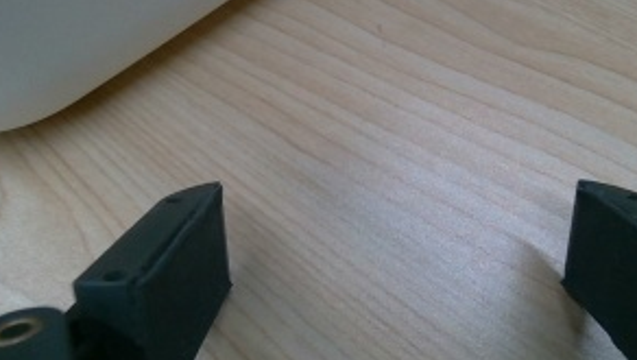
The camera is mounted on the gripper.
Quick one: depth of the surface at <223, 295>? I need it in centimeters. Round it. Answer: about 10 centimeters
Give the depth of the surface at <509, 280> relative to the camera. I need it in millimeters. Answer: about 103 millimeters
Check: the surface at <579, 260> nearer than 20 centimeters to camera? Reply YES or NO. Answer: YES
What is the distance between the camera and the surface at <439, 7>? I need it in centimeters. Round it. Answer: about 15 centimeters
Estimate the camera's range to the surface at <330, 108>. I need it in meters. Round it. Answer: about 0.13 meters
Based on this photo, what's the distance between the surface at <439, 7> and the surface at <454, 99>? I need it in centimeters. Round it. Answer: about 4 centimeters
